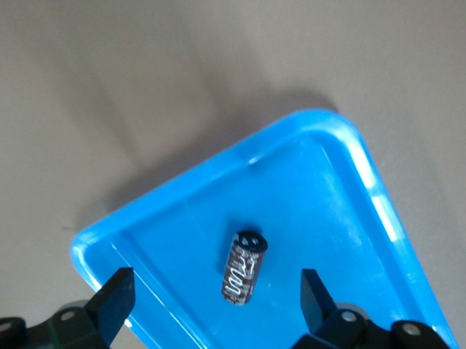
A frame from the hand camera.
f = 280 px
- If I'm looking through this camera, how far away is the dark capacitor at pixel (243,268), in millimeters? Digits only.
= 234
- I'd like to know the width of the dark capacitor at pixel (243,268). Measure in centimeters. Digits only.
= 2.8
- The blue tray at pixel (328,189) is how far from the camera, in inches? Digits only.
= 8.9
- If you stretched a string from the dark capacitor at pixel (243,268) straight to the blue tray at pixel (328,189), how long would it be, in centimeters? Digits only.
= 9.5
